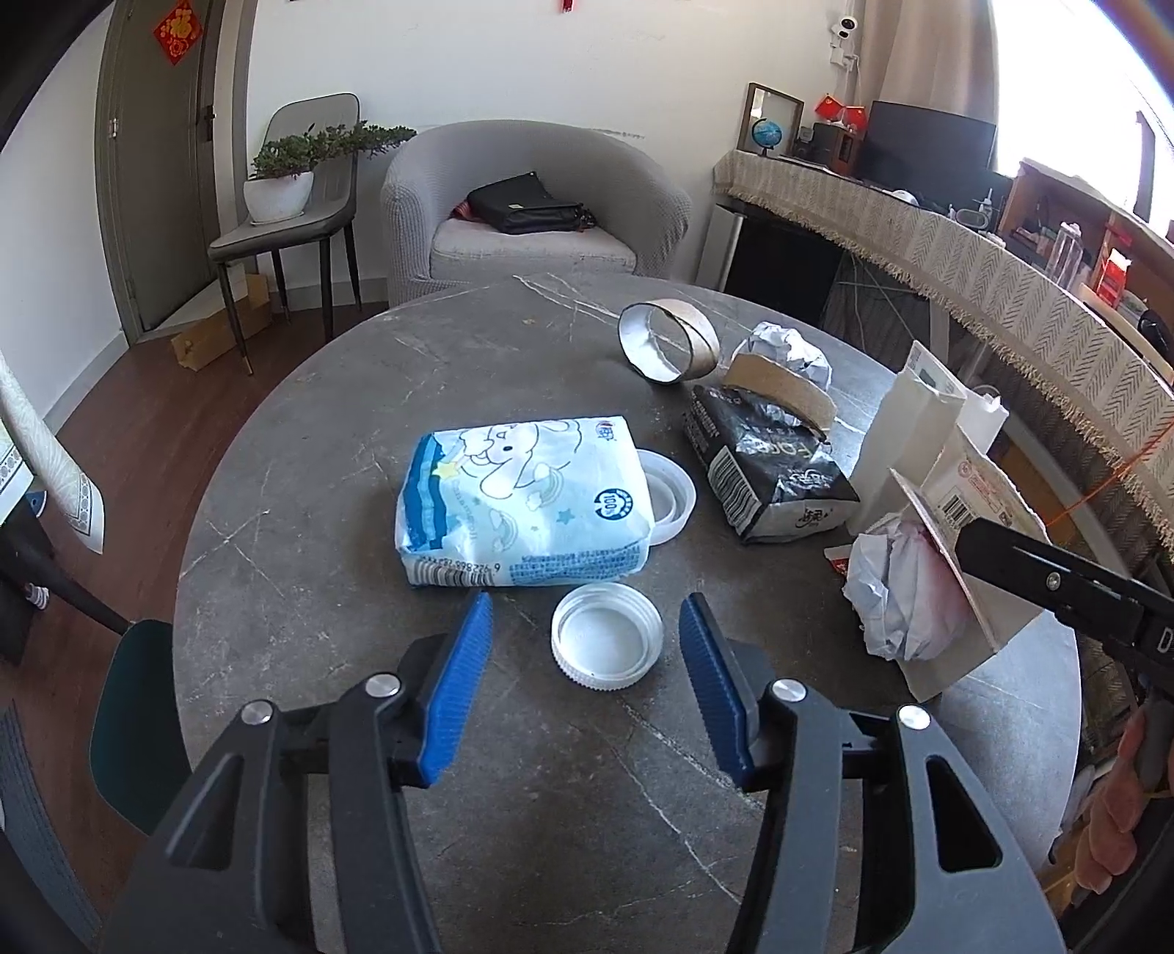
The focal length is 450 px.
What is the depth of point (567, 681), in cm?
11.7
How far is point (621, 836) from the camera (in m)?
0.086
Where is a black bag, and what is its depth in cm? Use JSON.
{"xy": [771, 475], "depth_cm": 15.3}
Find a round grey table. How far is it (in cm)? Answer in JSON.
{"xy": [514, 793], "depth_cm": 9.2}
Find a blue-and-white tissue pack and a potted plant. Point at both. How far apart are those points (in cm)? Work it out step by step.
Blue-and-white tissue pack: pixel (523, 501), depth ≈ 12.8 cm
Potted plant: pixel (283, 191), depth ≈ 82.6 cm
Difference in the image plane ≈ 113.8 cm
Depth difference = 82.6 - 12.8 = 69.8 cm
Straight-line distance = √(difference in the image plane² + depth difference²) = √(113.8² + 69.8²) = 133.5 cm
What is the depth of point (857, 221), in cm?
80.3
